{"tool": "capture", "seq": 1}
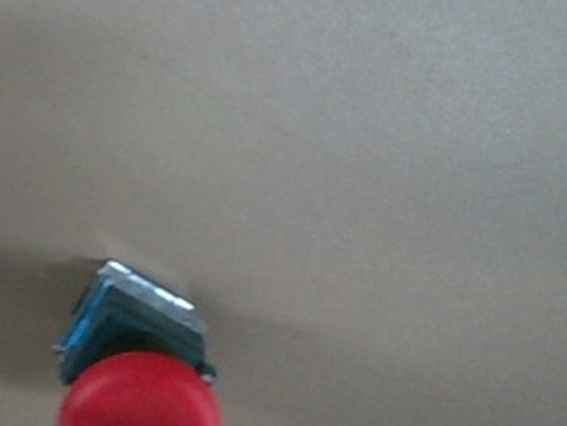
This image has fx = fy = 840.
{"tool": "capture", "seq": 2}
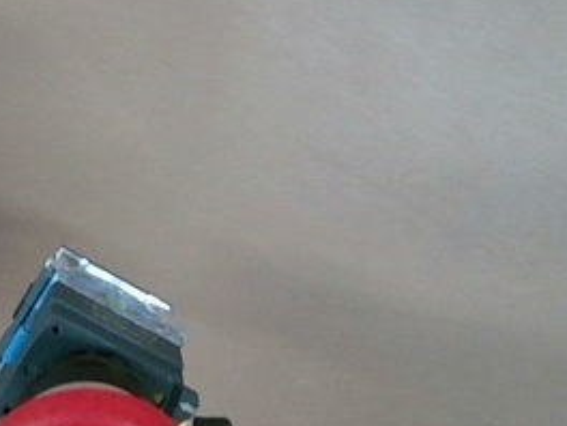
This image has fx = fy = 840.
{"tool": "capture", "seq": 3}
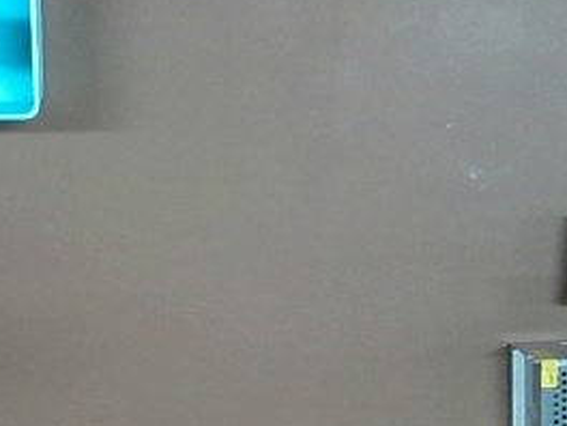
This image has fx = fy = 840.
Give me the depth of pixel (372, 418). 0.625 m
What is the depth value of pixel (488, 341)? 0.629 m
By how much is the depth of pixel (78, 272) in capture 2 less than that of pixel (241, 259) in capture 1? 0.073 m
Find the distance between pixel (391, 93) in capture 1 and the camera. 0.270 m
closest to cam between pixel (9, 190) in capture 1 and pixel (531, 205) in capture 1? pixel (9, 190) in capture 1
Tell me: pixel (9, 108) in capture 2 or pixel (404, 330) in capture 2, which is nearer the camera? pixel (9, 108) in capture 2
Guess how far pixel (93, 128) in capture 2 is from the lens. 0.285 m
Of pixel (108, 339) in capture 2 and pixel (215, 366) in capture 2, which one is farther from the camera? pixel (215, 366) in capture 2
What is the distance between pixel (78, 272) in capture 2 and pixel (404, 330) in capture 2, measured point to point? 0.160 m
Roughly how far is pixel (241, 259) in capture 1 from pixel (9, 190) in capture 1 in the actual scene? 0.077 m
